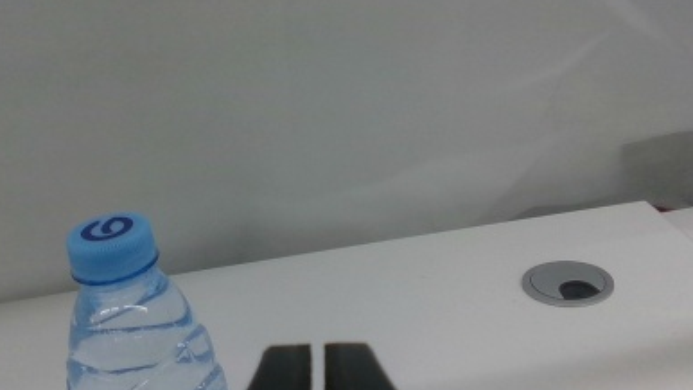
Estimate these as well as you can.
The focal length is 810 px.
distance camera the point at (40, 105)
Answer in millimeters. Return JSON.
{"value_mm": 547}
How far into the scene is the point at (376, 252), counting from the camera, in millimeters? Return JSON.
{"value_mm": 622}
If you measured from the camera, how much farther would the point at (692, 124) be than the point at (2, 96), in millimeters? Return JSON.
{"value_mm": 138}
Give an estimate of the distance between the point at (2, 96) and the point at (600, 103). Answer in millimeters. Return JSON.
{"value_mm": 446}
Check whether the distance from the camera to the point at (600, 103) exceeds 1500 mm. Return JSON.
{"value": false}
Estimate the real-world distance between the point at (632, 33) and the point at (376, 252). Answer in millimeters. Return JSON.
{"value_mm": 254}
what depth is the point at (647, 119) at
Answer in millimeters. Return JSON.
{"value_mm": 666}
